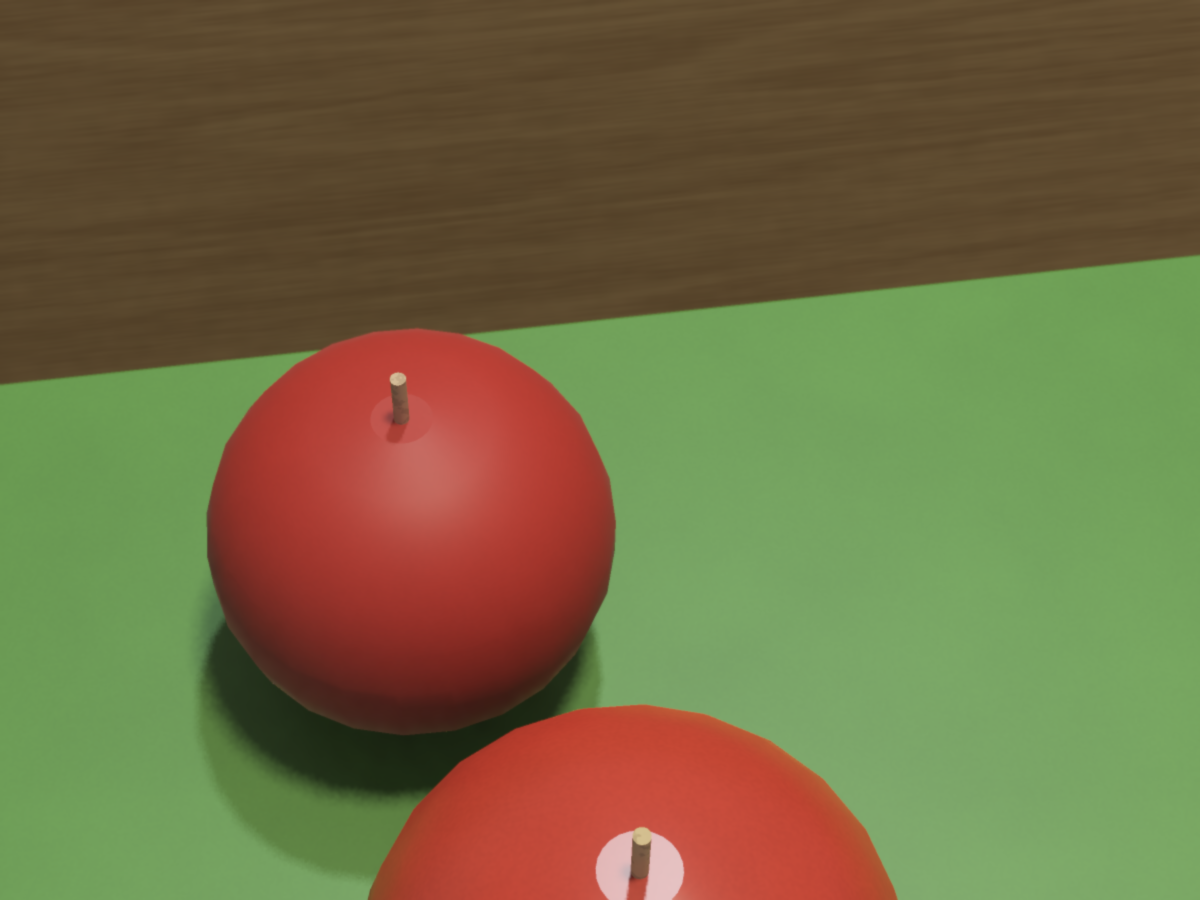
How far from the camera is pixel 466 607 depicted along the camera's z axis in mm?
345

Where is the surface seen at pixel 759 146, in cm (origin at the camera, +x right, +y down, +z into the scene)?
(5.2, -9.9, 72.0)

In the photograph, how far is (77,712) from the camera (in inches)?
15.37

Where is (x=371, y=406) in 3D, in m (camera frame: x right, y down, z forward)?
(-0.036, -0.007, 0.352)

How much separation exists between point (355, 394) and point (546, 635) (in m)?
0.050

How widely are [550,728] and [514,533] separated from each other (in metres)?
0.041

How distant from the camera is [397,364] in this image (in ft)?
1.176

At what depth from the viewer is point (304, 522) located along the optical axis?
345mm

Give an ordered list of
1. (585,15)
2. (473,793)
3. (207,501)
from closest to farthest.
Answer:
(473,793), (207,501), (585,15)

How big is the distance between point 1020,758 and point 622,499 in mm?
89

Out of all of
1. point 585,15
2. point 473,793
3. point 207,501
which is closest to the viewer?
point 473,793

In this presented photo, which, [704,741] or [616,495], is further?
[616,495]

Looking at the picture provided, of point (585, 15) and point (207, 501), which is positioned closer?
point (207, 501)

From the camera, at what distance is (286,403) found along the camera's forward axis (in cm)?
35.8

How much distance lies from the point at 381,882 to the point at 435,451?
0.070 m

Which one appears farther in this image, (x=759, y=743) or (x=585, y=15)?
(x=585, y=15)

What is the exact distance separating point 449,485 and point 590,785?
2.48 inches

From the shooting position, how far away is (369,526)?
1.124 feet

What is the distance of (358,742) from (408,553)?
5.9 cm

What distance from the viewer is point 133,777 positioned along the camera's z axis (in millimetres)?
383

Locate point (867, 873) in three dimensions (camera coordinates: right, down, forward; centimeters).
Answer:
(3.7, 5.9, 30.7)

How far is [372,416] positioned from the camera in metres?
0.350

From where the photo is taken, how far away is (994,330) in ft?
1.461
